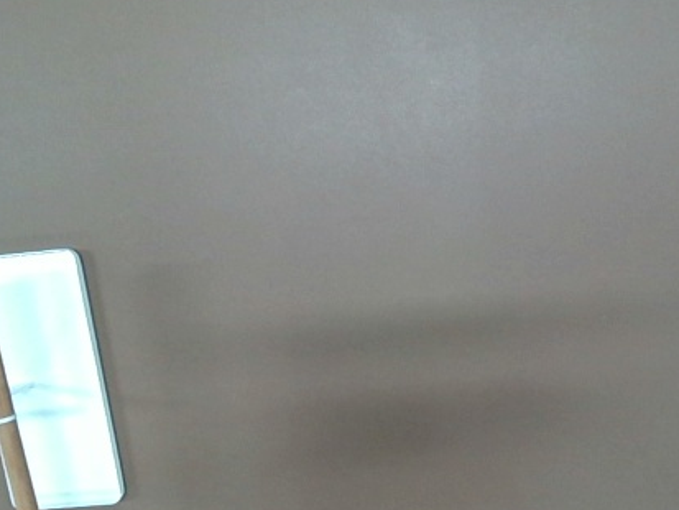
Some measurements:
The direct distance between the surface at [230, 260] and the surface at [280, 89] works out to 0.149 m.
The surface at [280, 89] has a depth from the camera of 0.541 m.
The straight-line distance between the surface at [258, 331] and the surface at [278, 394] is 0.059 m.
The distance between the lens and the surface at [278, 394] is 0.572 m.
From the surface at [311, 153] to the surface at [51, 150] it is 0.222 m.
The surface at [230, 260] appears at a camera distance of 0.564 m.
